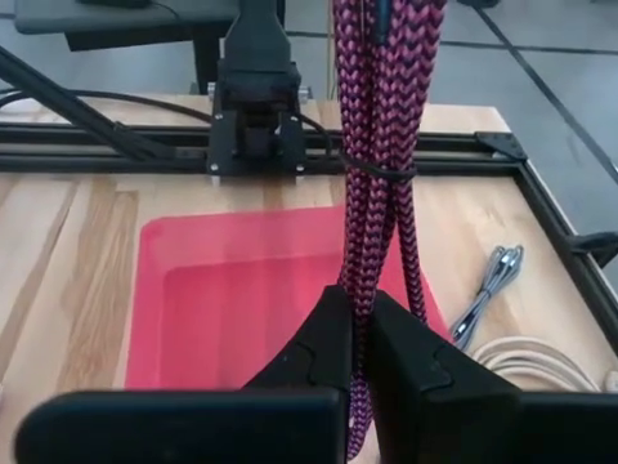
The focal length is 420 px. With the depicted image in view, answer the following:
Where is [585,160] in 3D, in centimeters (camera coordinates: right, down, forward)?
(150.1, -38.8, 223.3)

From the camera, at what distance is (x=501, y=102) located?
8.446ft

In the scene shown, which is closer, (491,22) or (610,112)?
(610,112)

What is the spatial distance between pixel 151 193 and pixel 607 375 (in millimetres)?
533

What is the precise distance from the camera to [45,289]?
1.365ft

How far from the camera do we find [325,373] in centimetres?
6.3

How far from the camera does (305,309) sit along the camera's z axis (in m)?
0.425

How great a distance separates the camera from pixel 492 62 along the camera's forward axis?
2.923 m

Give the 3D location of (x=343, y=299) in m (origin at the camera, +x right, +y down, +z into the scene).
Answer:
(0.008, 0.016, 0.096)

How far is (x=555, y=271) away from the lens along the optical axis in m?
0.488

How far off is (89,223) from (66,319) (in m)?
0.121

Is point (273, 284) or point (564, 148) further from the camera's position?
point (564, 148)

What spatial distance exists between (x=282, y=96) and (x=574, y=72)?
10.671 feet

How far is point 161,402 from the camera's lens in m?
0.035

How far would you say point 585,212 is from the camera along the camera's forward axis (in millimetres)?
1943

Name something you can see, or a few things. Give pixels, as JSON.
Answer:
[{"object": "loose silver-plugged cable", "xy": [488, 286]}]

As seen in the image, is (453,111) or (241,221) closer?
(241,221)

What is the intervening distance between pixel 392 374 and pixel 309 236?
39.7cm
